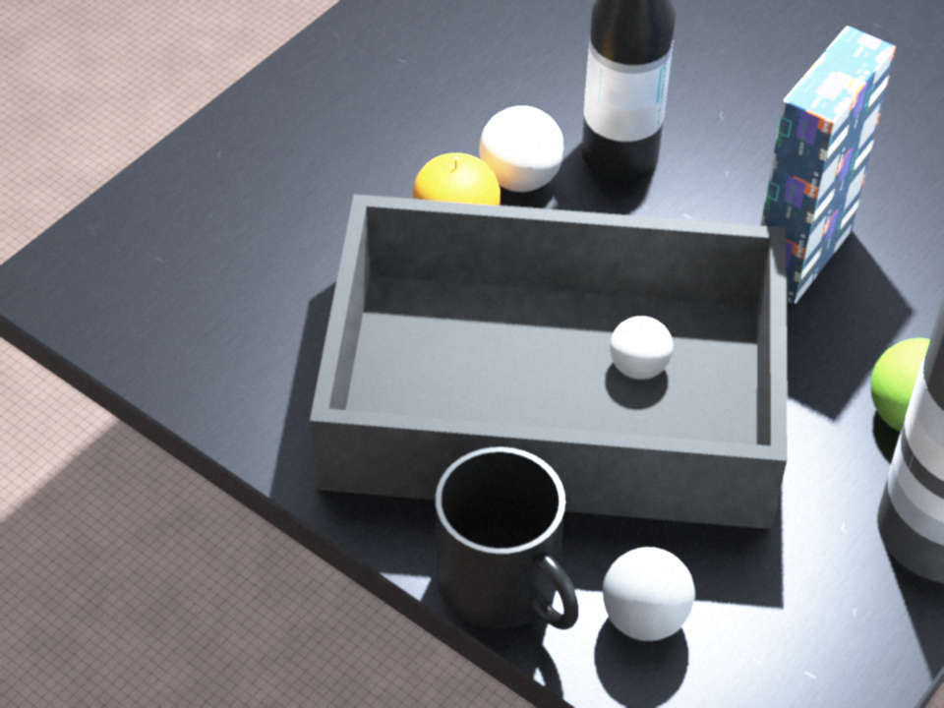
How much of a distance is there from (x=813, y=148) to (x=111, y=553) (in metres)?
0.973

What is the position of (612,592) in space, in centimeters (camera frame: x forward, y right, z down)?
(115.3, 8.5, 14.5)

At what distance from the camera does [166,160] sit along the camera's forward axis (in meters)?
1.446

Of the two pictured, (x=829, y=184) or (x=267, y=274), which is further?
(x=267, y=274)

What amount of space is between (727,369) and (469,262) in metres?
0.197

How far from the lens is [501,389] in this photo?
1.302m

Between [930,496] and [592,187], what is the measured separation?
0.397 m

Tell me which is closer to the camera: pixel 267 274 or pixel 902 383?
pixel 902 383

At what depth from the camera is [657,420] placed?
4.221ft

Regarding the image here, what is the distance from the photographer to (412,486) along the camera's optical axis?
123.7 centimetres

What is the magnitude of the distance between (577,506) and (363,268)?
0.233 m

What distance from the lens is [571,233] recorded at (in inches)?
51.72

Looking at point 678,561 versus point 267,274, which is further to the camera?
point 267,274

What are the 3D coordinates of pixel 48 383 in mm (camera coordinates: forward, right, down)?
(2079, -465, 32)

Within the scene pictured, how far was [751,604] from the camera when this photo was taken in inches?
47.15

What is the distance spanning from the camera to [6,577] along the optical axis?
1.918 m

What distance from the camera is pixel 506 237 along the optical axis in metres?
1.323

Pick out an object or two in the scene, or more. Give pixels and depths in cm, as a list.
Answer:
- ball (522, 148): 138.1 cm
- mug (502, 517): 122.1 cm
